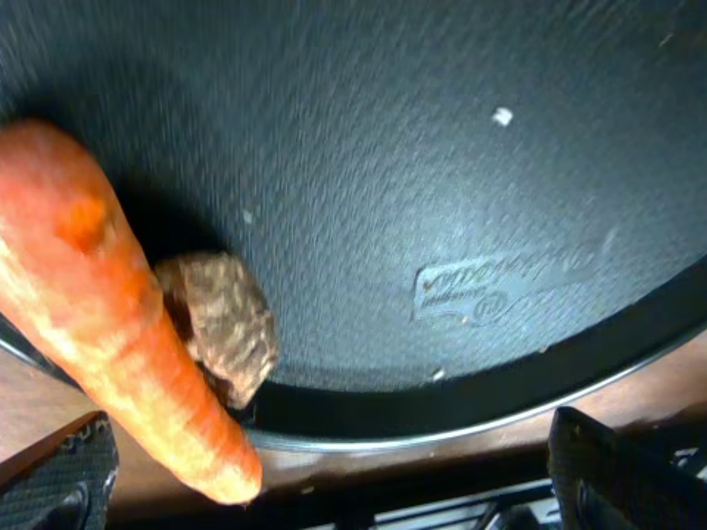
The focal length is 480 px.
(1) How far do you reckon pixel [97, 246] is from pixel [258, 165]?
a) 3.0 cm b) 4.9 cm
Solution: b
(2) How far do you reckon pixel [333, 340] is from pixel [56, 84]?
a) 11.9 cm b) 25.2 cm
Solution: a
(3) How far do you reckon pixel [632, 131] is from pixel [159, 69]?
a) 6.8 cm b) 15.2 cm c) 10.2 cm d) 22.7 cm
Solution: b
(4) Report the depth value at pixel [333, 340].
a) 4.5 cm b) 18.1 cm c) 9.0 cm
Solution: b
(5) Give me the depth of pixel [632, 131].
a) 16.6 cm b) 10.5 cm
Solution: a
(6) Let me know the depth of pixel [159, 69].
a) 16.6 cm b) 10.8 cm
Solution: b
